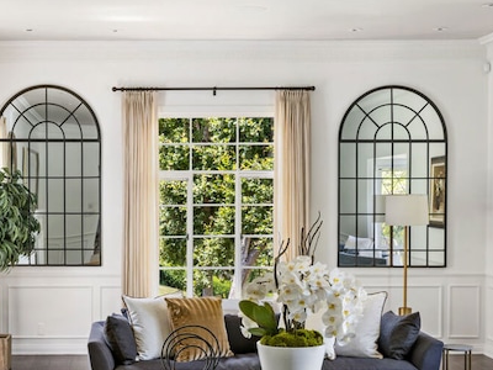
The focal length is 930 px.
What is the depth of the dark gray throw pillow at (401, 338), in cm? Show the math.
Edges: (391, 310), (391, 358)
True size ≈ 32.4 cm
Apparent size = 358 - 310 = 48 px
Depth = focal length × true size / apparent size = 930 × 32.4 / 48 = 627.8 cm
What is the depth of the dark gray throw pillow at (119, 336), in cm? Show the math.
Edges: (114, 313), (125, 363)
True size ≈ 33.5 cm
Apparent size = √((125 - 114)² + (363 - 313)²) = 51 px
Depth = focal length × true size / apparent size = 930 × 33.5 / 51 = 610.9 cm
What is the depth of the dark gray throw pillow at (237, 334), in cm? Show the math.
Edges: (236, 314), (236, 355)
True size ≈ 28.5 cm
Apparent size = 355 - 314 = 41 px
Depth = focal length × true size / apparent size = 930 × 28.5 / 41 = 646.5 cm
